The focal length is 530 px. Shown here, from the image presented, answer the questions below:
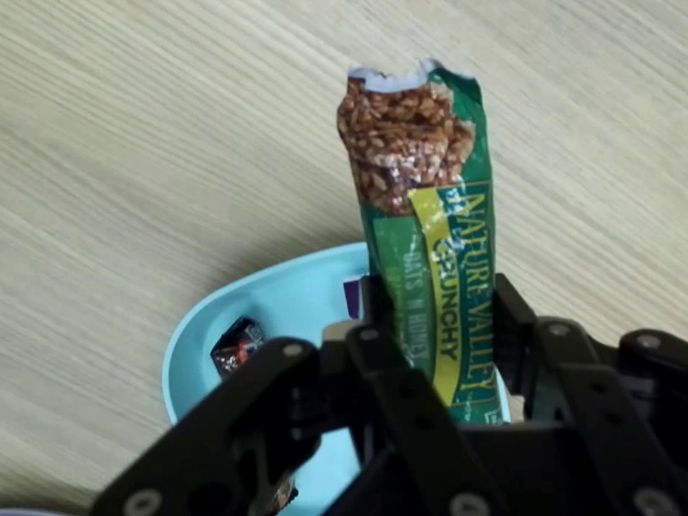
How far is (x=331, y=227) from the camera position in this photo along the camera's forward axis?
0.306 metres

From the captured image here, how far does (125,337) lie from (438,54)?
0.244 m

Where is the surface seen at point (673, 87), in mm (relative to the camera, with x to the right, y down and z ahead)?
(186, -96, 299)

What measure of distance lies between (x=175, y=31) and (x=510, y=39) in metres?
0.180

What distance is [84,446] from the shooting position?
329 millimetres

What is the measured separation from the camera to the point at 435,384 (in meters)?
0.159

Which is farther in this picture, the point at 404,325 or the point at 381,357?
the point at 404,325

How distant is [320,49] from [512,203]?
0.458 ft

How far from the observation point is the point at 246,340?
0.306 m

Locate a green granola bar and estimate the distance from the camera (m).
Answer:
[423,236], 0.149 m

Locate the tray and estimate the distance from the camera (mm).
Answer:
[298, 301], 313 mm

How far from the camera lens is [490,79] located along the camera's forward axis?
29.2cm

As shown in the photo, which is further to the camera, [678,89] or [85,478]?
[85,478]

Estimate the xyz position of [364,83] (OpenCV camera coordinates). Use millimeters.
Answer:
(6, -48, 144)

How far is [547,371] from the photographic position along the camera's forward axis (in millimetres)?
112

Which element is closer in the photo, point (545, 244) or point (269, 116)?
point (269, 116)

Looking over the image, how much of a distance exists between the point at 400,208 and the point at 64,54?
229 millimetres

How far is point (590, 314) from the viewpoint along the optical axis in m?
0.327

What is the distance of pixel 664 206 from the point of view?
314 millimetres
